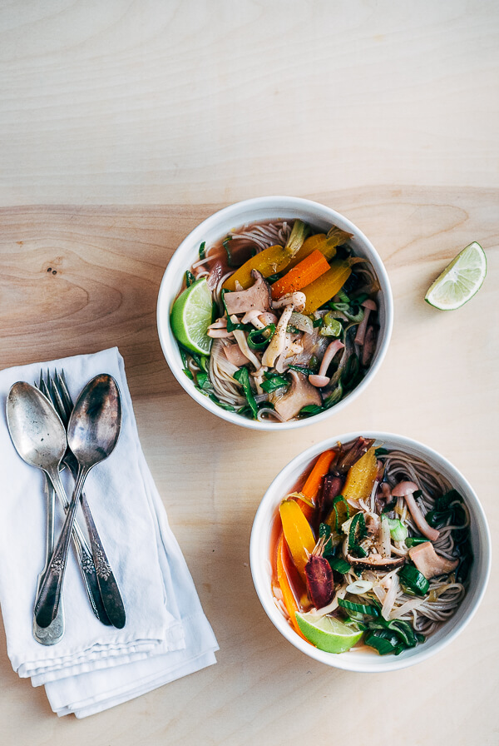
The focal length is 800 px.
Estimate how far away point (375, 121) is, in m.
0.607
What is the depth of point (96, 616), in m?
0.581
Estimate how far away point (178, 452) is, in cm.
60.6
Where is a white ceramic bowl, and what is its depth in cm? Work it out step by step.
Position in the image: (369, 657)
Opposite edges: (253, 530), (486, 585)
Size in the image = sqrt((486 - 253)^2 + (585 - 530)^2) = 239 px
True size ≈ 16.2 cm
Distance from the camera = focal length * true size / size in the image = 800 * 16.2 / 239 = 54.2 cm
